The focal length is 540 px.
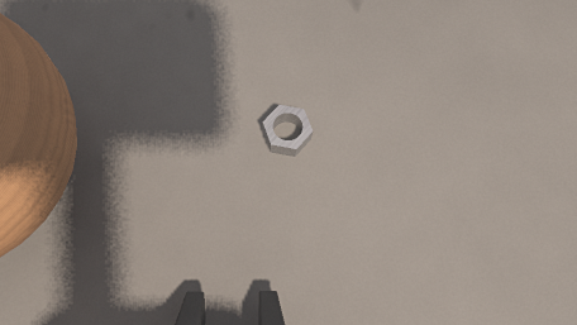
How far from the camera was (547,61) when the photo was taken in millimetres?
175

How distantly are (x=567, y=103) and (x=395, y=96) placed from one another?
0.053 m

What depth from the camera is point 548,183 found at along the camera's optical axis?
16.2cm

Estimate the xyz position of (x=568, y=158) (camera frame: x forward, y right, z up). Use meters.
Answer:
(0.165, 0.083, 0.001)

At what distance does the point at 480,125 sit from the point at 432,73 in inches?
0.86

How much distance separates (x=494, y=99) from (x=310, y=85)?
0.057m

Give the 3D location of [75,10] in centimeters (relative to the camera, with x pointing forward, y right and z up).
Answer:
(17.4, -7.0, 5.0)

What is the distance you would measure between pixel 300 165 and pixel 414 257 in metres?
0.041

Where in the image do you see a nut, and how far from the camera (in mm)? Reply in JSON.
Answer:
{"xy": [292, 118], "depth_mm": 160}

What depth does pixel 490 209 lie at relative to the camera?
0.519ft

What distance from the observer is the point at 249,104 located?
0.166 meters

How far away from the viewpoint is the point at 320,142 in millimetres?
163

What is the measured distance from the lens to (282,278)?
14.9cm

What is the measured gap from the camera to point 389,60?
0.173m

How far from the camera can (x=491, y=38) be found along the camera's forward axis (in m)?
0.177
